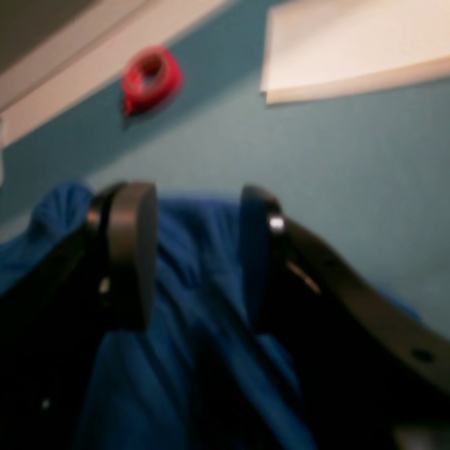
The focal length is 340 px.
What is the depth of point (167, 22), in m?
0.30
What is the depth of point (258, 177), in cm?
19.8
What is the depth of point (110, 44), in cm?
32.6
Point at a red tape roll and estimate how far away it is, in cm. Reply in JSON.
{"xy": [154, 75], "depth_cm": 26.7}
